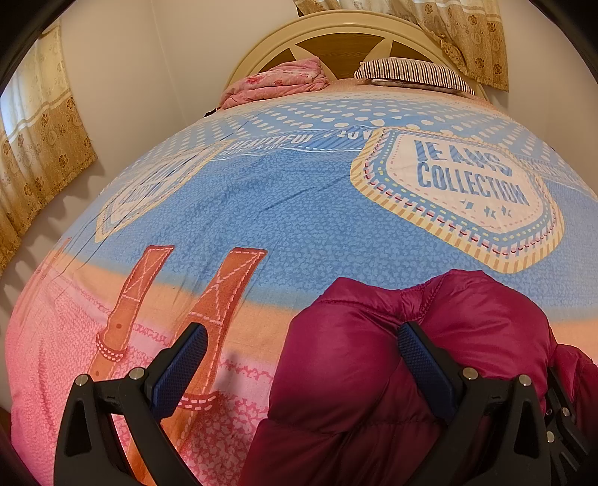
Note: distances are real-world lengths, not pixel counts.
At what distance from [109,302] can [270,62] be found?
64.86 inches

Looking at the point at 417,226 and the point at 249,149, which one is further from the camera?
the point at 249,149

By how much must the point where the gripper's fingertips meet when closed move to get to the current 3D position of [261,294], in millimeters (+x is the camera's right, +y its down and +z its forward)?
(-29, -8, 30)

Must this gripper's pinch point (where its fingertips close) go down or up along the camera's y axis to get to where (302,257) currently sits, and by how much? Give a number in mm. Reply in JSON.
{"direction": "up", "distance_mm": 34}

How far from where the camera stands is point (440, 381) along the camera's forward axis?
0.06 meters

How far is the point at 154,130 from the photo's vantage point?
137.9cm

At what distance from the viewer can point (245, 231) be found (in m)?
0.21

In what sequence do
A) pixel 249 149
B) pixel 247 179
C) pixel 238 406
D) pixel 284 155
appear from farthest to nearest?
pixel 249 149 → pixel 284 155 → pixel 247 179 → pixel 238 406

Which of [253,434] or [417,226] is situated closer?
[253,434]

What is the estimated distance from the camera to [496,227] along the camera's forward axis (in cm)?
16.3

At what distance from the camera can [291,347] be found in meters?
0.10

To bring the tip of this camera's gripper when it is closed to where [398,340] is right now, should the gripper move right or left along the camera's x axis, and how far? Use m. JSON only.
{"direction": "right", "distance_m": 0.046}

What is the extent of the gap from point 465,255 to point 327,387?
0.15m

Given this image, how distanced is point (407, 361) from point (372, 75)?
4.128 ft

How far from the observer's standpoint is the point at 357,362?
8.6 centimetres

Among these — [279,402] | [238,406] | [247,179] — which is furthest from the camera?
[247,179]

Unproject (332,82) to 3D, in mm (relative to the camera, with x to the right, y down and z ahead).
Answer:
(190, -1052, 1093)

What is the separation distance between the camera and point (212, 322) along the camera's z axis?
0.15 m

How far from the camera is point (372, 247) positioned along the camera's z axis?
17.3 cm

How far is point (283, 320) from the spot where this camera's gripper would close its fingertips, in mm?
18

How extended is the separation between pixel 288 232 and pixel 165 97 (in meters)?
2.12

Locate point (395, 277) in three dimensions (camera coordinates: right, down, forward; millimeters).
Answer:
(65, 14, 150)

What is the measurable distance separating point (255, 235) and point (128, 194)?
1.387 feet

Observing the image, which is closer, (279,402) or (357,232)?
(279,402)

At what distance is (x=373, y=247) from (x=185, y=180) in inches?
12.54

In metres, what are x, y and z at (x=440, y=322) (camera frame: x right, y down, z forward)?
(0.068, 0.032, 0.095)

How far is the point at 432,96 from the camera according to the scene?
63.7 centimetres
